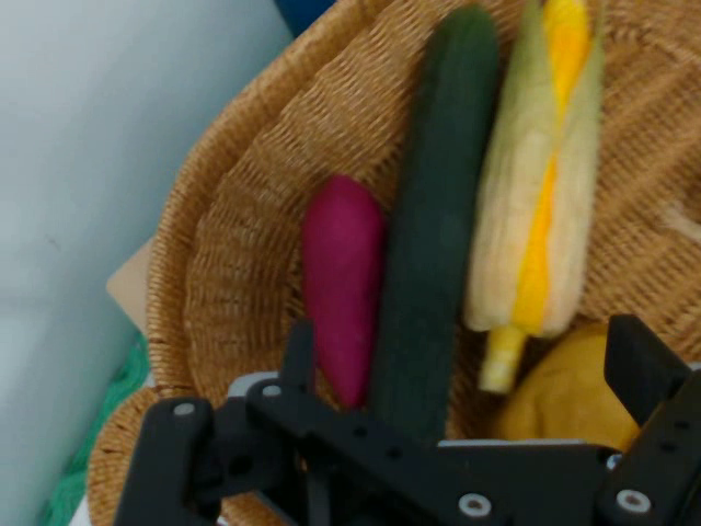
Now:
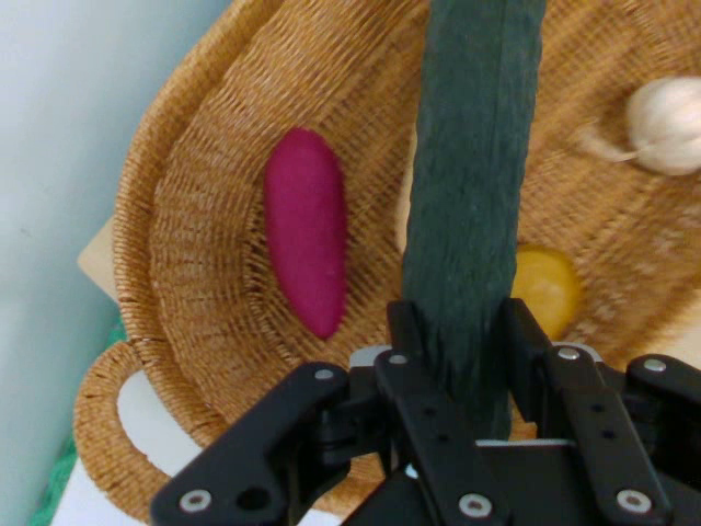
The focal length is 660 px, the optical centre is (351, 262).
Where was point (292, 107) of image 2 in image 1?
[349, 148]
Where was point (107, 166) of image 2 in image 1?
[147, 181]
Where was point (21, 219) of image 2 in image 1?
[53, 231]
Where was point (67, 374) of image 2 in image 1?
[82, 389]
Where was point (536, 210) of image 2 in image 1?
[608, 285]
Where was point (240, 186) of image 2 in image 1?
[286, 224]
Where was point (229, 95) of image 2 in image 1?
[284, 131]
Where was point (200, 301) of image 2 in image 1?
[233, 344]
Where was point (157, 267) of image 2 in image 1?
[191, 306]
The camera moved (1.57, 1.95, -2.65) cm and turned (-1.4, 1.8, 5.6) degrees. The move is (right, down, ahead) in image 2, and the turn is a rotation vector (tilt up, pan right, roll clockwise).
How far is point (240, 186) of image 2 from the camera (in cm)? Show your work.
Same point in image 1: (286, 224)
Lens distortion: small
Without the rotation = (286, 224) rotated by (1.4, -1.8, -5.6) degrees = (261, 215)
Parallax in y = 215 − 186 = 29 px
Pixels from centre = 215 − 262 = -47 px
Depth = (focal length × move down − pixels from centre × move ahead) / parallax = (660 × 1.95 − (-47) × (-2.65)) / 29 = (1287 − 124.55) / 29 = 1162.45 / 29 = 40.1 cm
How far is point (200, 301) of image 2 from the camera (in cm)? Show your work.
Same point in image 1: (233, 344)
Lens distortion: small
Without the rotation = (233, 344) rotated by (1.4, -1.8, -5.6) degrees = (220, 340)
Parallax in y = 340 − 301 = 39 px
Pixels from centre = 340 − 262 = 78 px
Depth = (focal length × move down − pixels from centre × move ahead) / parallax = (660 × 1.95 − 78 × (-2.65)) / 39 = (1287 − (-206.7)) / 39 = 1493.7 / 39 = 38.3 cm
